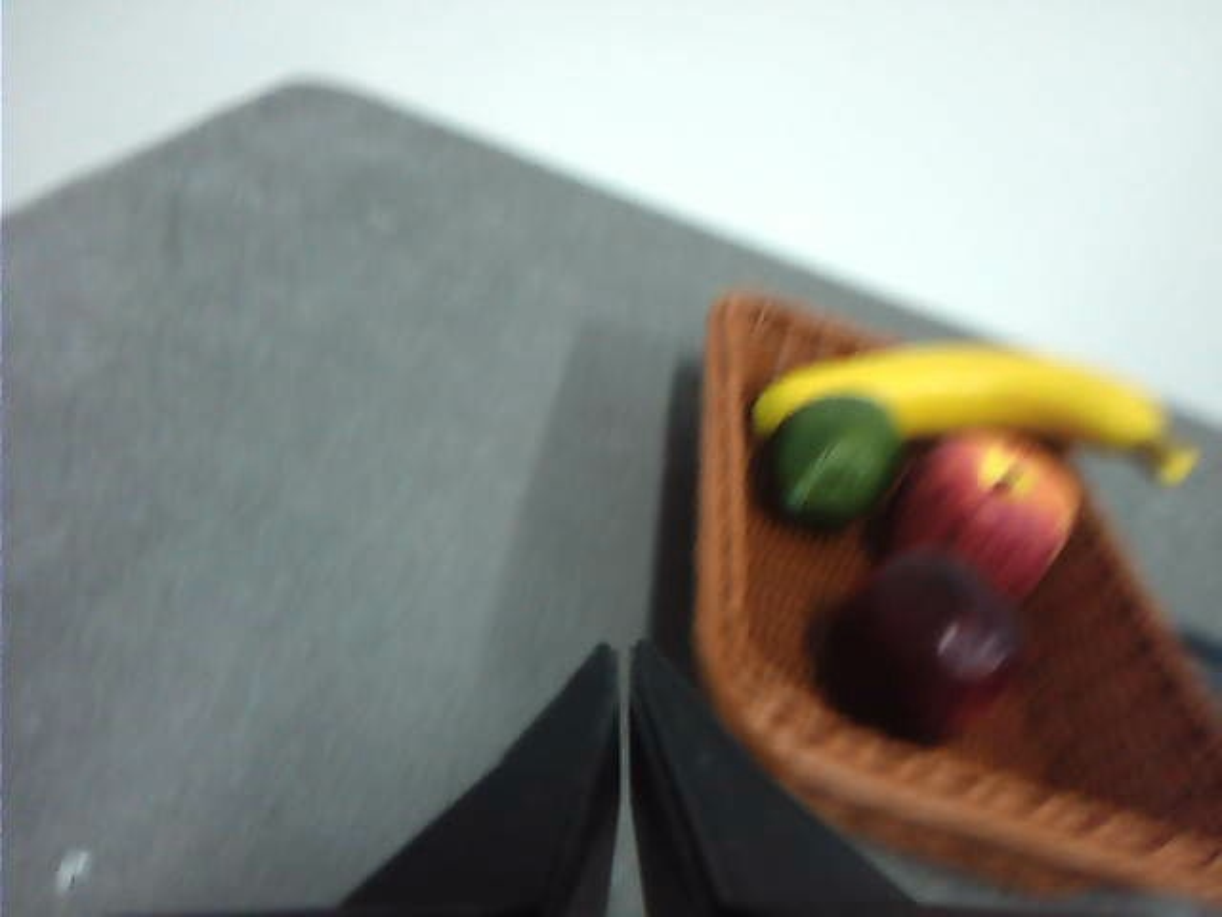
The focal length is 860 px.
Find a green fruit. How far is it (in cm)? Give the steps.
Pixel: (833, 453)
Endpoints: (768, 462), (898, 462)
Apparent size = 898 - 768 = 130 px
Physical size ≈ 5.9 cm
Depth = focal length · physical size / apparent size = 860 · 5.9 / 130 = 39.0 cm
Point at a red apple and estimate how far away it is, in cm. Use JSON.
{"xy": [990, 497], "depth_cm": 35.0}
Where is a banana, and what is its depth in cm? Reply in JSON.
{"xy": [936, 390], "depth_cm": 43.1}
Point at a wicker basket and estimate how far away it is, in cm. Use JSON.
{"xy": [1083, 782], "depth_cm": 31.9}
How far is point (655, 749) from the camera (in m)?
0.09
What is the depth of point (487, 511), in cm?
35.0
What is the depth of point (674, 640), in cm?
33.0
